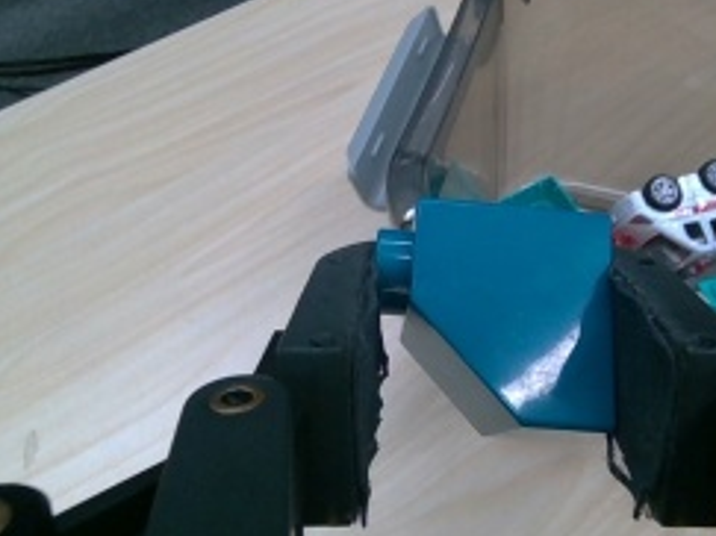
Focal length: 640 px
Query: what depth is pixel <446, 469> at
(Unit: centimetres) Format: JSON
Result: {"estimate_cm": 26.3}
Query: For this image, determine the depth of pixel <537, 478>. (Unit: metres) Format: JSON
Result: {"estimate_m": 0.256}
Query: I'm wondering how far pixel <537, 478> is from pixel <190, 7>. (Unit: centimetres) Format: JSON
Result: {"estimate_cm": 146.4}
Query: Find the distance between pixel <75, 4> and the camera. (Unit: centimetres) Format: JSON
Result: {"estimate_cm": 153.4}
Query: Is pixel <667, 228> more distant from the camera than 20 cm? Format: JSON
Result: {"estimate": true}
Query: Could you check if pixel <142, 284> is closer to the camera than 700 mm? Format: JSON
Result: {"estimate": true}
